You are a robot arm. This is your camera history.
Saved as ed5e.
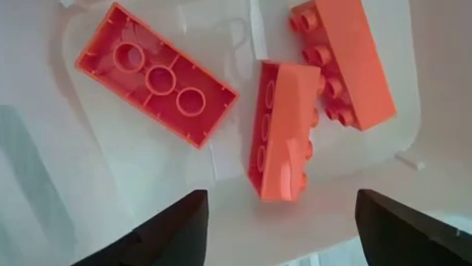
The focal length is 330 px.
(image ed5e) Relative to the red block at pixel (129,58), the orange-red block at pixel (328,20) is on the right in the image.
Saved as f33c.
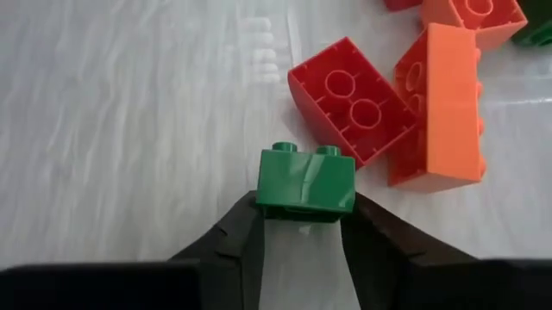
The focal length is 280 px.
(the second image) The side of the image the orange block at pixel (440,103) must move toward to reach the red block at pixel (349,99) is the left.
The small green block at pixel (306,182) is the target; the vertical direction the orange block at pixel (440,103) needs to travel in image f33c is down.
